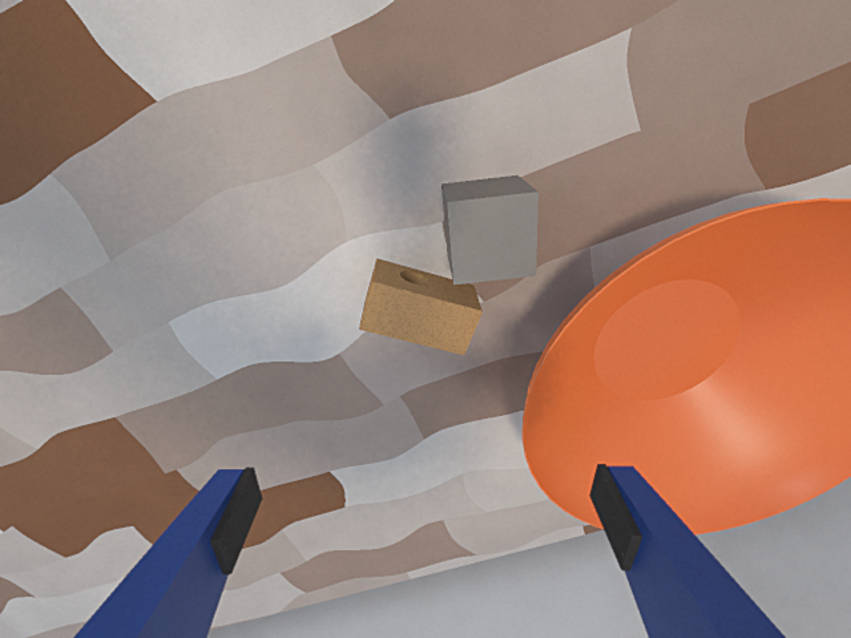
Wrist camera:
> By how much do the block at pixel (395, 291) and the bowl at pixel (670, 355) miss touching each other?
1.5 inches
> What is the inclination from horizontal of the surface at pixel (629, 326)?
0 deg
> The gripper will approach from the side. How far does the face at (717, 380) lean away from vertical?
57 deg
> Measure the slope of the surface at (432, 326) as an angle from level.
0 deg
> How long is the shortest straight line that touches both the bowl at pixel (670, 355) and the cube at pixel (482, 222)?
1.0 inches
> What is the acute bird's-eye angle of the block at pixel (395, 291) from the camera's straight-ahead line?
70 deg
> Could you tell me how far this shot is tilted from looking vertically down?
29 deg
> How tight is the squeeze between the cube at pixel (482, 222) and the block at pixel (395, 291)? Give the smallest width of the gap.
0.5 inches
